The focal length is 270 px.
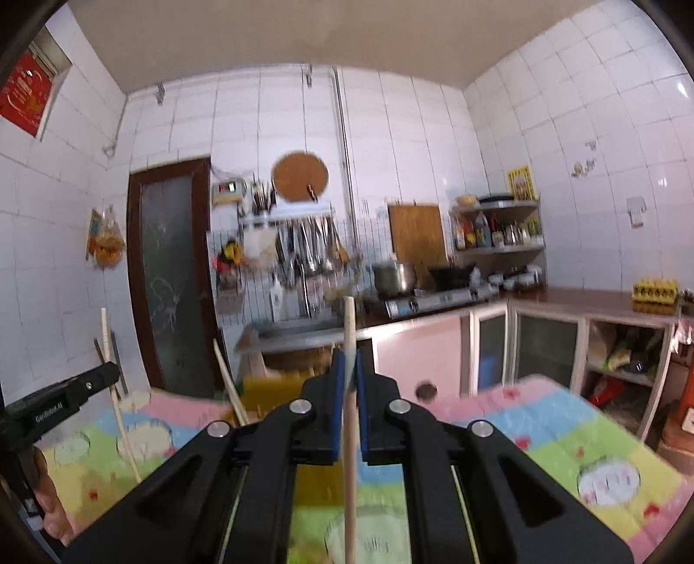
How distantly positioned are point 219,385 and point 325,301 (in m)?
0.911

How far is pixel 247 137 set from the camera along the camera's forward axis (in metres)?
1.516

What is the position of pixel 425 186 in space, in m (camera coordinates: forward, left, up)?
(1.887, -0.590, 0.750)

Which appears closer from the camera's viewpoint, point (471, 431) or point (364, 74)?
point (471, 431)

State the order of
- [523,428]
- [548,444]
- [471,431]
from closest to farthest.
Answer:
1. [471,431]
2. [548,444]
3. [523,428]

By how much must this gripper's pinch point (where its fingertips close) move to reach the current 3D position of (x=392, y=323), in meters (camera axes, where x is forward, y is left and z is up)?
(1.092, -0.203, -0.145)

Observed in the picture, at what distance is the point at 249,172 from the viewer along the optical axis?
1533mm

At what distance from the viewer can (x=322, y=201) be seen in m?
1.669

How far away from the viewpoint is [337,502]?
0.245 m

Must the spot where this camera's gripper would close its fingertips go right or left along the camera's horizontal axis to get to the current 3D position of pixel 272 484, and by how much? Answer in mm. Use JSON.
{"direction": "left", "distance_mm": 18}

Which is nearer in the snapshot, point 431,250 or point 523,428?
point 523,428

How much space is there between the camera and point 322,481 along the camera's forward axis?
9.66 inches

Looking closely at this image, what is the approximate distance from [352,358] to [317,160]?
5.749ft

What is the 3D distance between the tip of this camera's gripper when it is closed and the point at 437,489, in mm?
88

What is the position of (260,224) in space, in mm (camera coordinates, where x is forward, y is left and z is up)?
(1496, 516, 353)

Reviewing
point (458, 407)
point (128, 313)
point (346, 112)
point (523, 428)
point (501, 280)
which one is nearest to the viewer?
point (523, 428)

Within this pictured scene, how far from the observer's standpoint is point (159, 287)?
142.3cm

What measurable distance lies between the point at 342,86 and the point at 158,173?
1.504 m

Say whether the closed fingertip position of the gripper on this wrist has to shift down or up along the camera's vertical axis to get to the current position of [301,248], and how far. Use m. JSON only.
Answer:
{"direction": "up", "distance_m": 0.251}

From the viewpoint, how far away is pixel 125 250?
1.320m

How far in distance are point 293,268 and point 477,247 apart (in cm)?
134.9

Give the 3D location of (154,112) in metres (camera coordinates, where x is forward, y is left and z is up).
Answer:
(1.287, 1.461, 1.299)

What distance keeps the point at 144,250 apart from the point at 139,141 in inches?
33.25

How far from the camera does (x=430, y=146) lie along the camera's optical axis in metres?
1.902

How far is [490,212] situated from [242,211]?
1755 millimetres

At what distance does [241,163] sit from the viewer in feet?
4.981
